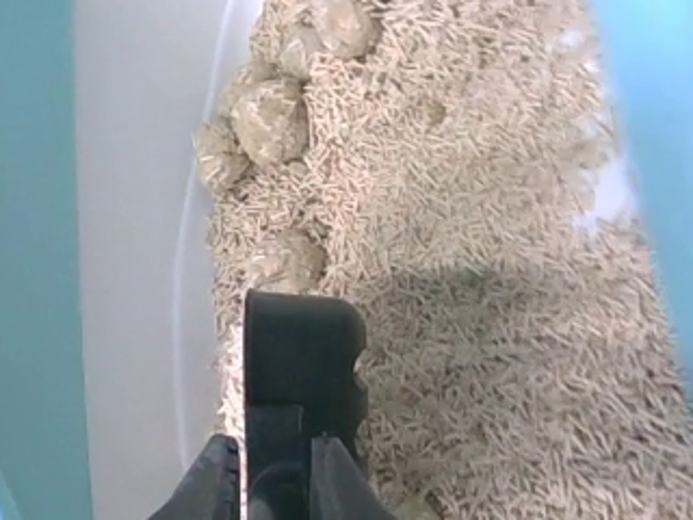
Question: What's the distance from my viewpoint to the spot at pixel (577, 70)?
Answer: 25.7 centimetres.

Question: What's the distance from my viewpoint to the spot at pixel (401, 310)?
Answer: 30.7 centimetres.

Question: What's the distance from my viewpoint to the spot at pixel (473, 79)?
Answer: 28.2 centimetres.

Question: What's the distance from my viewpoint to the spot at pixel (484, 96)?
Answer: 27.9 centimetres.

Question: What's the distance from my viewpoint to the spot at pixel (304, 404)?
Answer: 17.7 centimetres.

